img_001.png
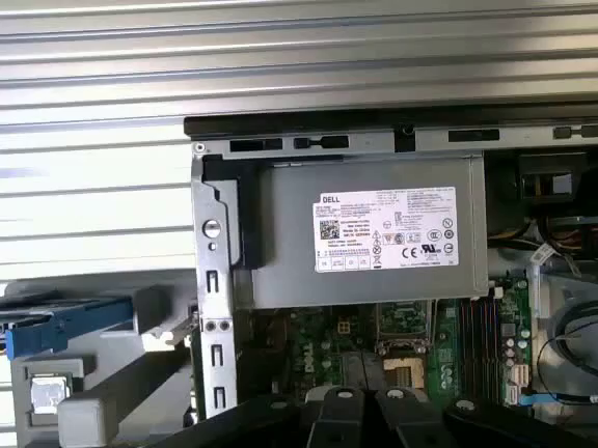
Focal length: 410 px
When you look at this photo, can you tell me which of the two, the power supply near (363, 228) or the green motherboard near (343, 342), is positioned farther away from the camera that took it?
the green motherboard
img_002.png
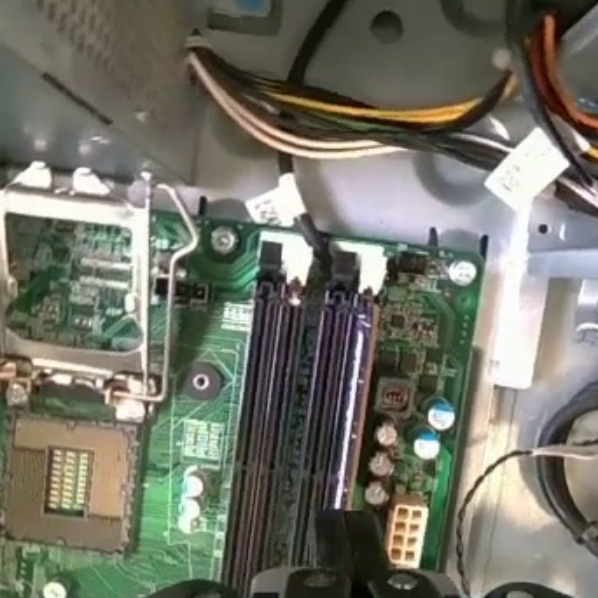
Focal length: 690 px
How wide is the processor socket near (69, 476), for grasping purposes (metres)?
0.041 m
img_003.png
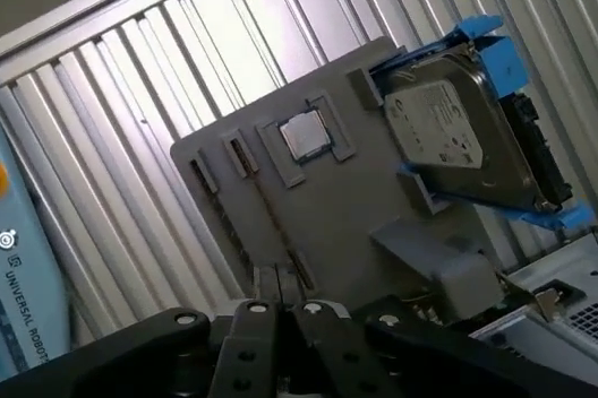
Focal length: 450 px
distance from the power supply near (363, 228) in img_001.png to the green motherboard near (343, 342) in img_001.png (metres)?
0.174 m
